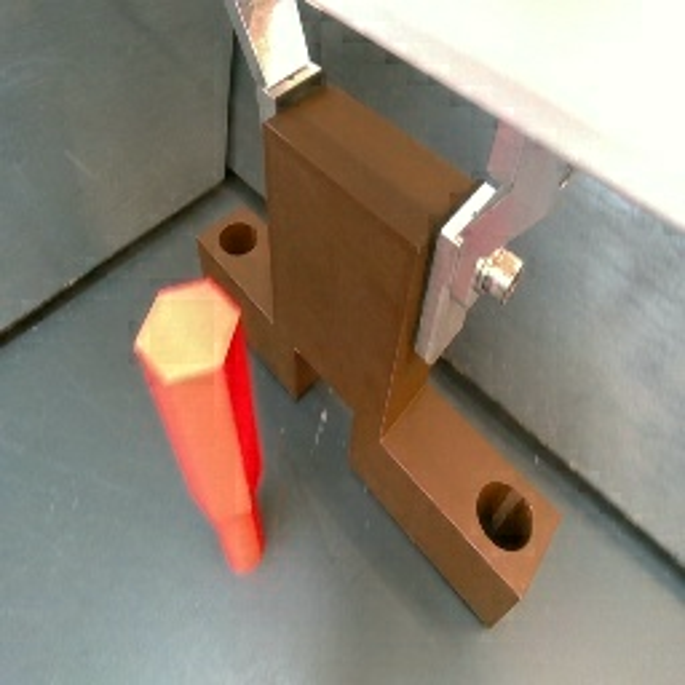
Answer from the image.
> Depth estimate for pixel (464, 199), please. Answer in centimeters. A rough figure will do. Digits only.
13
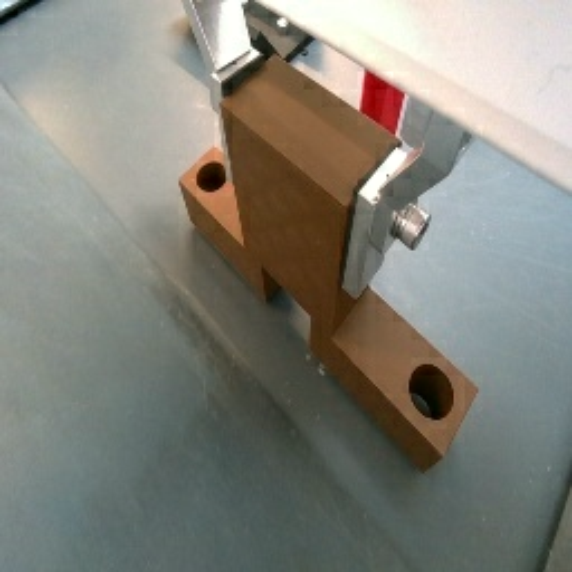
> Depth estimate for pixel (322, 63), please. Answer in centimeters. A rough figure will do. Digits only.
31
